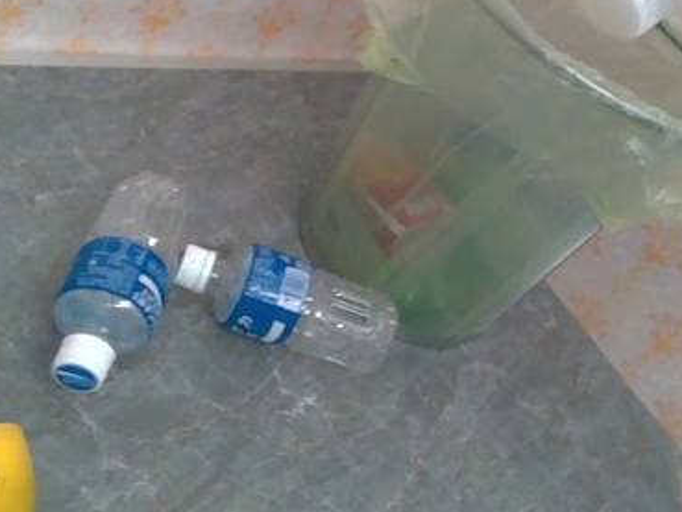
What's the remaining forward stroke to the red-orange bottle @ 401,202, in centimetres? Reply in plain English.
The forward offset of the red-orange bottle @ 401,202 from the gripper's fingertips along the tool axis is 41.3 centimetres.
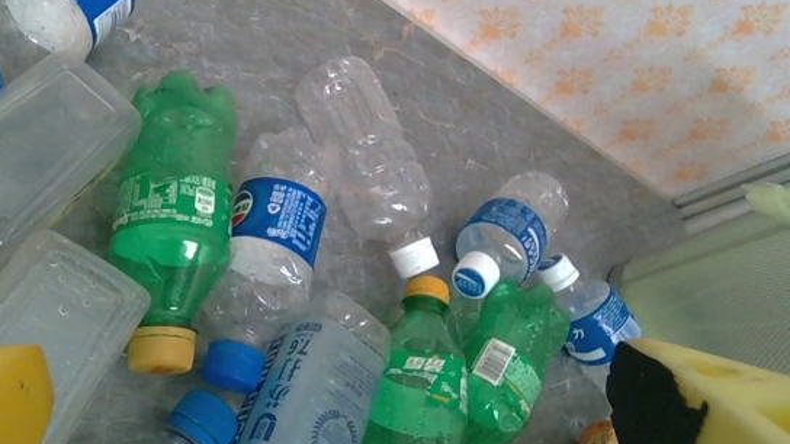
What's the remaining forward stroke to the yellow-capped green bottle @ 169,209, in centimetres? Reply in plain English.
The forward offset of the yellow-capped green bottle @ 169,209 from the gripper's fingertips along the tool axis is 16.8 centimetres.
